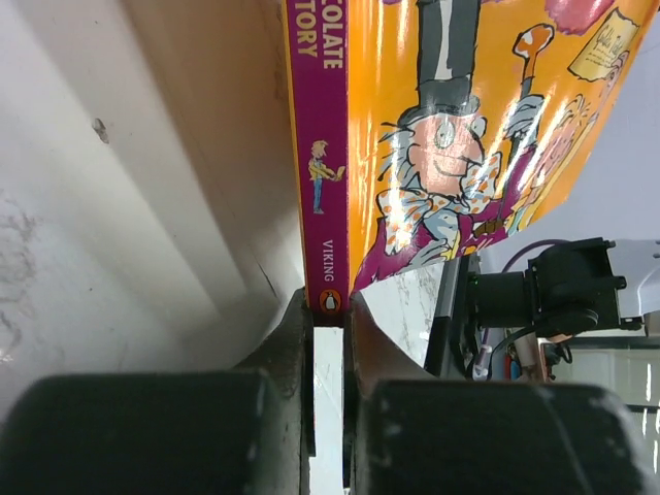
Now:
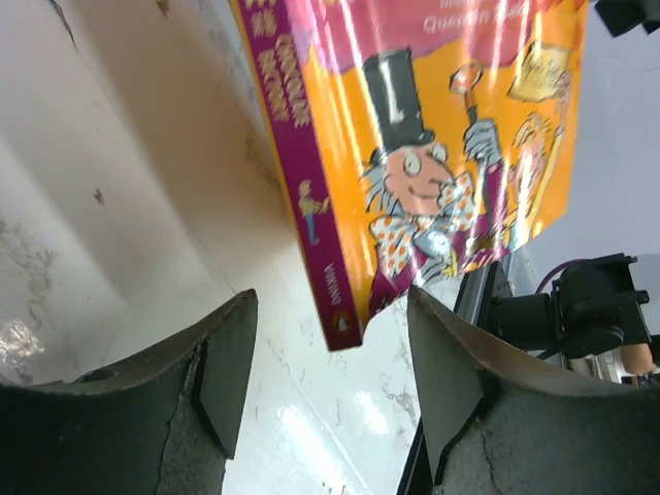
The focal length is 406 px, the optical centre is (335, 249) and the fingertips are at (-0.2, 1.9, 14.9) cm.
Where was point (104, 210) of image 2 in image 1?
[107, 150]
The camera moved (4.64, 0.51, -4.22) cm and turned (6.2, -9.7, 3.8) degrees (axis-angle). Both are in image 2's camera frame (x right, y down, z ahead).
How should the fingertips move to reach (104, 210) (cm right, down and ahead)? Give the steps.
In image 1: (107, 150)
Lens distortion: small
Corrected for the turn = (107, 150) rotated by (-6.2, 9.7, -3.8) degrees = (189, 213)
Disparity in x = 189 - 104 = 85 px
Pixels from centre = 189 - 335 = -146 px
Depth = (focal length * move right - pixels from centre * move ahead) / disparity = (406 * 4.64 - (-146) * (-4.22)) / 85 = (1883.84 - 616.12) / 85 = 1267.72 / 85 = 14.9 cm
Right of the camera = (x - centre x) * depth / focal length = (104 - 335) * 14.9 / 406 = -8.5 cm
Down from the camera = (y - centre y) * depth / focal length = (210 - 249) * 14.9 / 406 = -1.4 cm
Offset = (right, down, depth) - fingertips = (-8.5, -1.4, 14.9) - (-0.2, 1.9, 14.9) = (-8.3, -3.3, 0.0) cm
Would closing now pinch that exact spot? no
